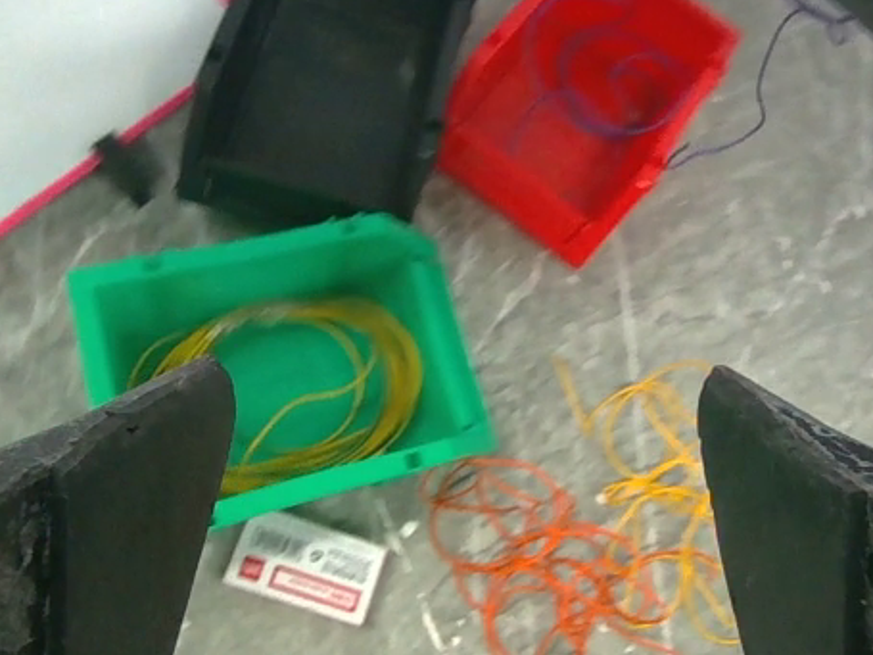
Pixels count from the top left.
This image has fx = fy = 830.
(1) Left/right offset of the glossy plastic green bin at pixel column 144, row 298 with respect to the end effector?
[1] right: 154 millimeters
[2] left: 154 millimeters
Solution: 2
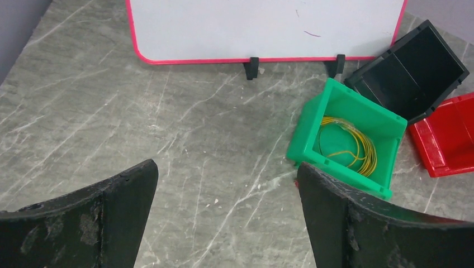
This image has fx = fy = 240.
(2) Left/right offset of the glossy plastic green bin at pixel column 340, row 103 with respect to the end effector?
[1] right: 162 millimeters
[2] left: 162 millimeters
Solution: 1
